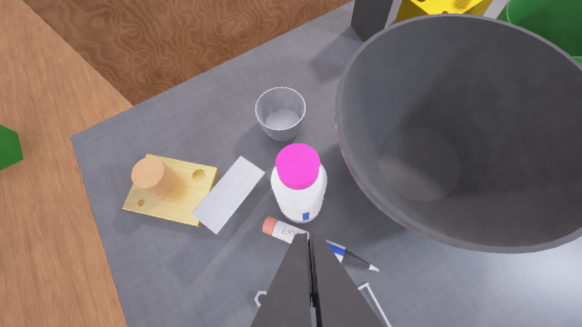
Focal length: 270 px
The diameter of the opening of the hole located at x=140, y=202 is 0.8 cm.
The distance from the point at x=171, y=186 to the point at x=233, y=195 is 8.1 cm.
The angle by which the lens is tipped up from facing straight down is 22°.
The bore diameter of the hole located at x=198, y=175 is 1.5 cm.
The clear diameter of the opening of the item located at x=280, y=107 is 5.1 cm.
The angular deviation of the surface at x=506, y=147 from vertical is 33°.
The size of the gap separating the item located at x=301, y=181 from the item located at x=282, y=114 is 4.6 cm.
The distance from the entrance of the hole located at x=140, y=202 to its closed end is 0.5 cm.
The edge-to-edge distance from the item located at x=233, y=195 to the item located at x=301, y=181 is 1.4 cm.
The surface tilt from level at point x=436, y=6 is 0°.
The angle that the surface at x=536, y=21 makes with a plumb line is 3°.
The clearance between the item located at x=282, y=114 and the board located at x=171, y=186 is 6.5 cm.
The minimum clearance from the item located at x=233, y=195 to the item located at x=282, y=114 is 4.1 cm.
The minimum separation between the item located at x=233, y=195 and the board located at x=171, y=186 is 0.6 cm.
